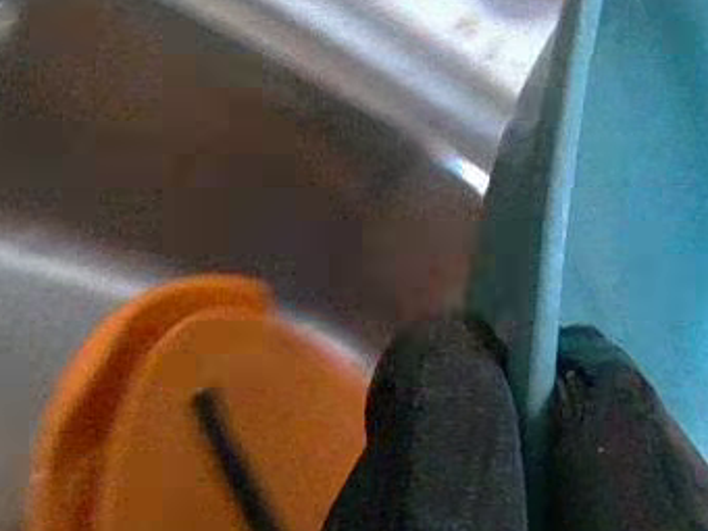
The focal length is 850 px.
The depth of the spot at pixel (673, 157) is 206 mm.
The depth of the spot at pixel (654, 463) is 65 mm.
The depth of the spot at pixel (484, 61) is 528 mm.
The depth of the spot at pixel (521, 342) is 80 mm.
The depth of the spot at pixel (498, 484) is 63 mm.
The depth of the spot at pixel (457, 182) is 441 mm.
